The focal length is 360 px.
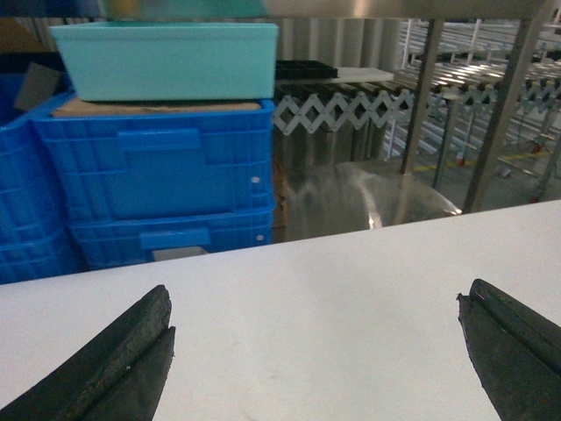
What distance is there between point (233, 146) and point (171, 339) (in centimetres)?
43.1

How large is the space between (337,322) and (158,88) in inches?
16.68

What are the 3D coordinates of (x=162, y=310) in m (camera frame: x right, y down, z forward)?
(-0.034, 0.025, 0.095)

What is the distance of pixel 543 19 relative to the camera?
849 millimetres

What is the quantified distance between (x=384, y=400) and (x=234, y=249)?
332mm

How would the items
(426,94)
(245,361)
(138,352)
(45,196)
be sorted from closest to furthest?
(138,352), (245,361), (45,196), (426,94)

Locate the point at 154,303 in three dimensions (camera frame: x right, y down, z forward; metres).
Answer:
(-0.034, 0.021, 0.090)

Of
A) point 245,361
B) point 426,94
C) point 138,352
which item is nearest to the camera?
point 138,352

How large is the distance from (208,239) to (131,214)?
11.9 cm

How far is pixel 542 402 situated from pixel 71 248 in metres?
0.606

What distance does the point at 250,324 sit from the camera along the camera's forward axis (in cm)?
42.9

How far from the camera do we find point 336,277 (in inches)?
19.94

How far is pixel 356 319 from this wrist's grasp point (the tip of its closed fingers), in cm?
36.3

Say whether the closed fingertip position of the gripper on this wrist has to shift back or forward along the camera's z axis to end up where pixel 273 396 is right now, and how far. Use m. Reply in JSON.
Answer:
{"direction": "forward", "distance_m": 0.246}

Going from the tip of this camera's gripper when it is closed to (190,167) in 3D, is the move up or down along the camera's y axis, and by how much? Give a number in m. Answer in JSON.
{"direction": "up", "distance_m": 0.098}

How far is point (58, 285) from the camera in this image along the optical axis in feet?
1.582

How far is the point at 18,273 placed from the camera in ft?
1.634

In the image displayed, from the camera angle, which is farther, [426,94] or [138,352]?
[426,94]

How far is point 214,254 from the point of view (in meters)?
0.548

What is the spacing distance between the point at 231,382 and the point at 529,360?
32.9 centimetres

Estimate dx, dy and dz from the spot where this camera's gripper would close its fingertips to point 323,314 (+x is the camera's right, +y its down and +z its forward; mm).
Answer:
(36, 98, 346)

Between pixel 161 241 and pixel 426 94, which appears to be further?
pixel 426 94

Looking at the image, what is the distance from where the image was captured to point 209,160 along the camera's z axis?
515mm

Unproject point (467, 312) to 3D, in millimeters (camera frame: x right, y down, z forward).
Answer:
(51, 26, 100)

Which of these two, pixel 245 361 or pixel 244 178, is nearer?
pixel 245 361

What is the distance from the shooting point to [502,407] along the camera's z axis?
0.264 feet

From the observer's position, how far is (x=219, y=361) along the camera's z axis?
37.9cm
